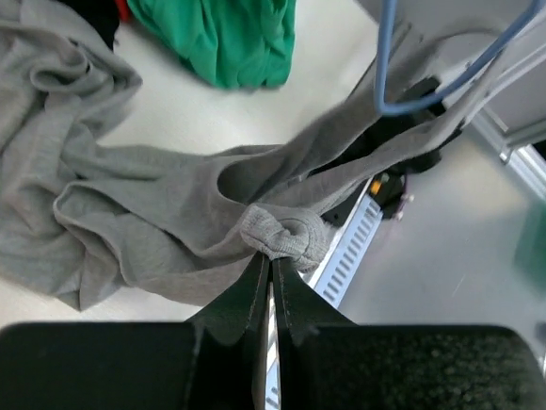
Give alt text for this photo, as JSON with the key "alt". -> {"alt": "A gripper holding a bunched-up piece of grey cloth over a pale surface, with green fabric nearby"}
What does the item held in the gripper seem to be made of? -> Soft fabric
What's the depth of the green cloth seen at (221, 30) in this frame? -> Approximately 39.3 cm
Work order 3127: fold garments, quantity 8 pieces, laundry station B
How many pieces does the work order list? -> The work order lists 8 pieces.
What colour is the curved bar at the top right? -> Blue
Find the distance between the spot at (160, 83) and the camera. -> Approximately 40.4 cm
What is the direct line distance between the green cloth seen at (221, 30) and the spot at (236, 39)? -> Approximately 1.8 cm
